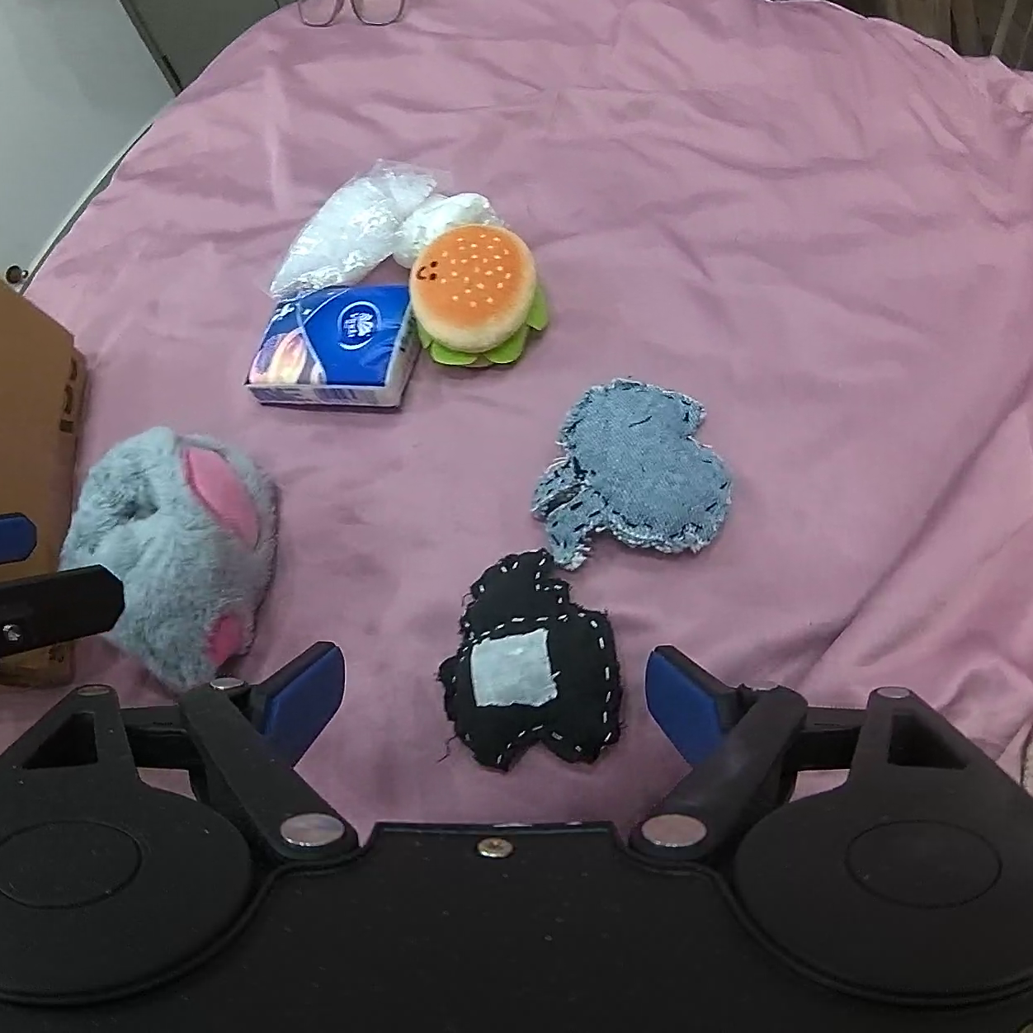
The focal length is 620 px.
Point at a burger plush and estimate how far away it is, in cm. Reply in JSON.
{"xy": [474, 290], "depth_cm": 22.3}
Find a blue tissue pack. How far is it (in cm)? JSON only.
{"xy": [332, 346], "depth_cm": 24.1}
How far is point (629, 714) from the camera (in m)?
0.178
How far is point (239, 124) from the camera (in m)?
0.368
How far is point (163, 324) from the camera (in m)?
0.306
